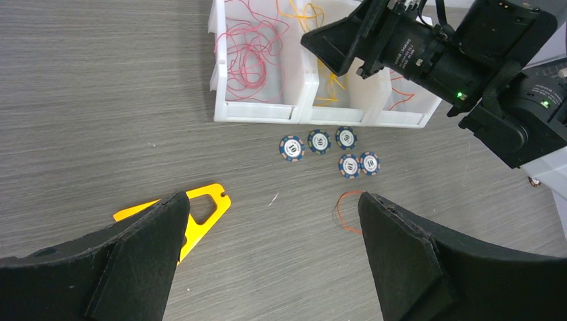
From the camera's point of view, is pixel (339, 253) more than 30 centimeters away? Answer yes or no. Yes
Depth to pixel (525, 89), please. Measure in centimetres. 28.3 centimeters
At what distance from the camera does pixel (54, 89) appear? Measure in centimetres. 34.1 centimeters
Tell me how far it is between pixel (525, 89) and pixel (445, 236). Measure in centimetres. 29.0 centimeters
